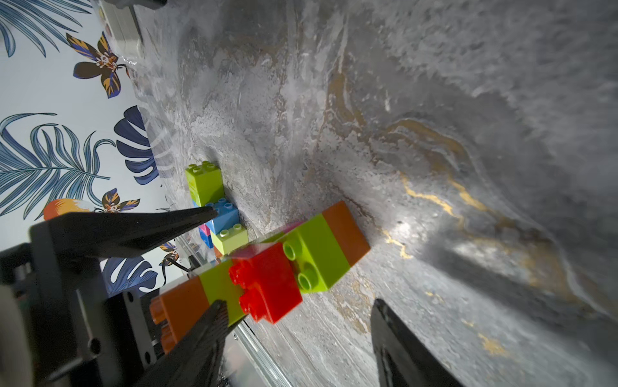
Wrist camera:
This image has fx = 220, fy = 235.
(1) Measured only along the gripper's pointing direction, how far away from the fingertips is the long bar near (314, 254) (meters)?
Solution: 0.018 meters
